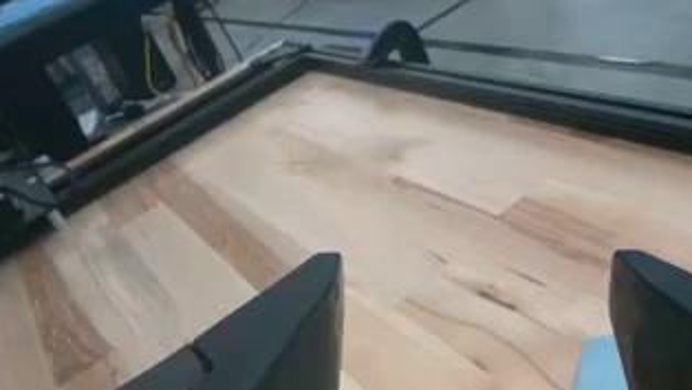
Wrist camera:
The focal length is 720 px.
Pixel (230, 331) vs pixel (305, 29), which is nearer the lens? Answer in a sentence.

That's pixel (230, 331).

Please compare pixel (422, 285) and pixel (435, 40) and say which is nearer to the camera. Answer in a sentence.

Pixel (422, 285) is nearer.

Could you check which is nearer to the camera, pixel (355, 14) or pixel (109, 34)? Answer in a sentence.

Pixel (109, 34) is the nearer one.

